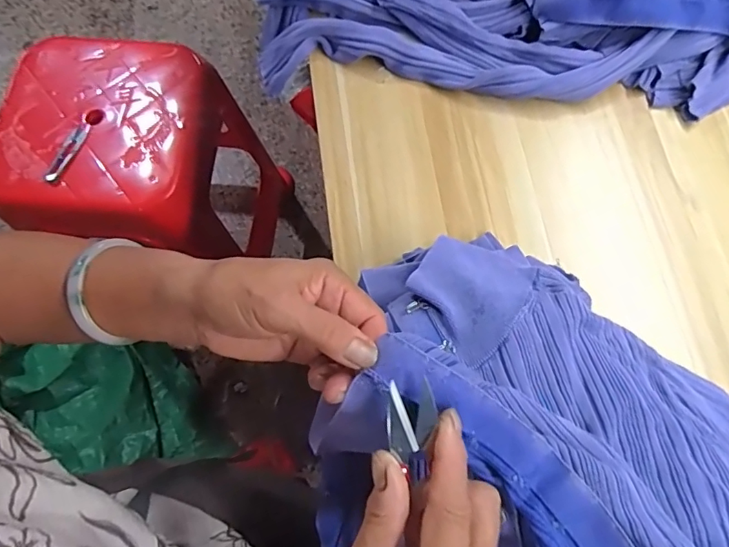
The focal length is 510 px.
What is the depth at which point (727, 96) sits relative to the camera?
503 millimetres

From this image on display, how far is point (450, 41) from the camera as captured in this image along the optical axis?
518 mm

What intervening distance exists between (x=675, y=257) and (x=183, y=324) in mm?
426

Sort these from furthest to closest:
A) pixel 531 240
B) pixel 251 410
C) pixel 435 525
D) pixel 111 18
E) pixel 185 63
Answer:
pixel 111 18 → pixel 251 410 → pixel 185 63 → pixel 531 240 → pixel 435 525

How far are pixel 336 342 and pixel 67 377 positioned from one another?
997 mm

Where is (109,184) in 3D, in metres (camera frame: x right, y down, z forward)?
(-0.377, -0.131, 0.747)

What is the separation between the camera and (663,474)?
0.306m

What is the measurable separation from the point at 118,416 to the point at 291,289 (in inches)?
36.47

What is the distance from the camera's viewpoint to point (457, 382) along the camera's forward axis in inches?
10.70

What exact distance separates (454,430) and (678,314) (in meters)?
0.302

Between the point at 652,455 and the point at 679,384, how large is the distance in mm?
66

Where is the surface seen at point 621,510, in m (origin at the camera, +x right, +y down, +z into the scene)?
(0.142, 0.131, 0.279)

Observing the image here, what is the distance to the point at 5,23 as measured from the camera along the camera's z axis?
4.426 feet

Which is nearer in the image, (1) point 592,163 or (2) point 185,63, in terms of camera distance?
(1) point 592,163

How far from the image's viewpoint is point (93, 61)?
0.793 m

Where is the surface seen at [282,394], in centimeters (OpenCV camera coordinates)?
(-17.1, 25.3, 105.9)

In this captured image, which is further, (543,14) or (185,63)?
(185,63)

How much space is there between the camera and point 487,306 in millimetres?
359

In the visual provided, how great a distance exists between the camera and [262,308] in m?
0.263

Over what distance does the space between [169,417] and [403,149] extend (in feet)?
2.716

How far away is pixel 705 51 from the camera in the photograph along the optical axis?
1.639 feet

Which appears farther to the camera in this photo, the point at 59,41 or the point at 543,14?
the point at 59,41

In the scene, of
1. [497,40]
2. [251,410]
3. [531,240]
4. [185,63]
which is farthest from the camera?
[251,410]
